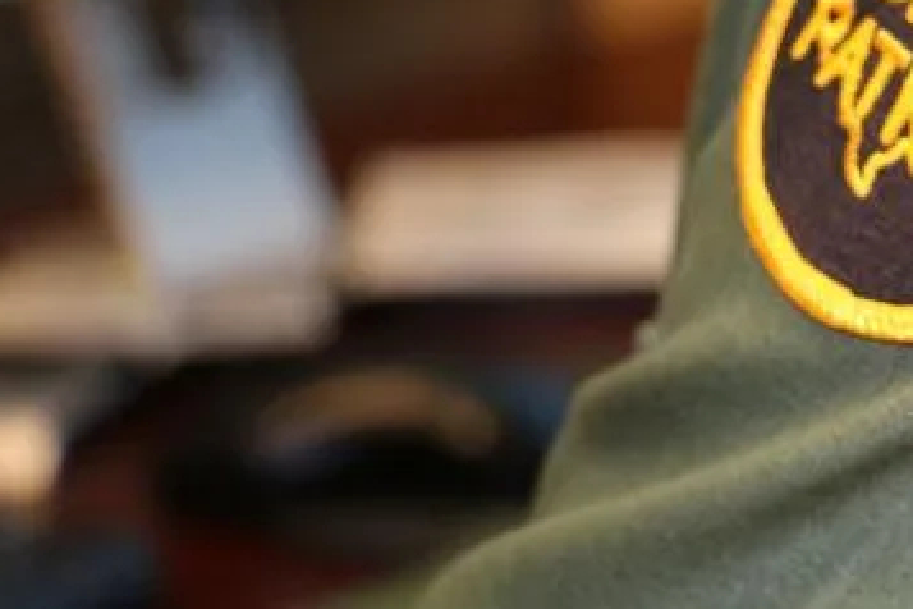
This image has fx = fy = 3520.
Q: how long the computer mouse at 369,456 in real life
A: 9.6 centimeters
Q: What's the camera depth reading for the computer mouse at 369,456?
A: 85.7 centimeters
